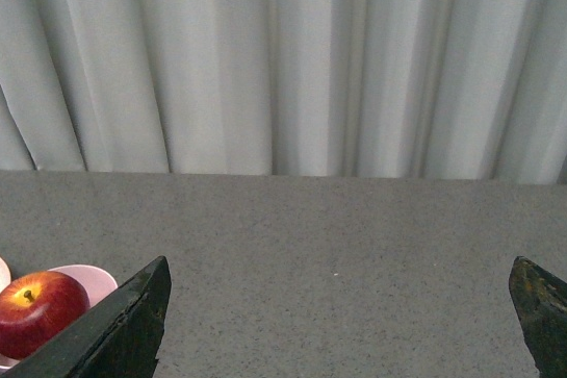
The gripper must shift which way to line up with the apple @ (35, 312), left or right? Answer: left
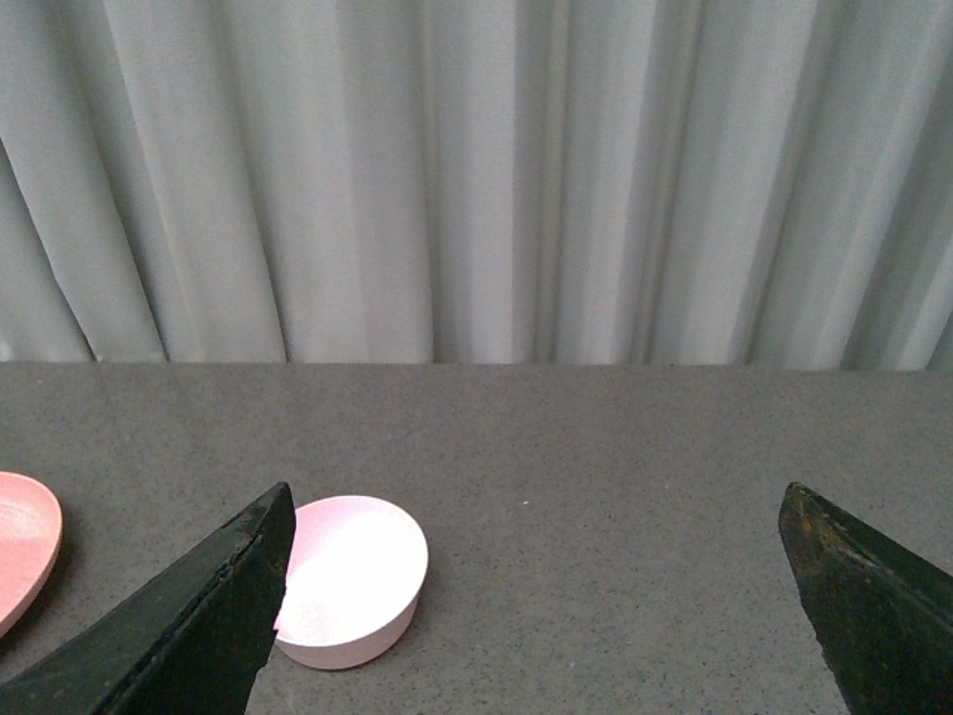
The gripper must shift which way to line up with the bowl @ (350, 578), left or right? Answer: left
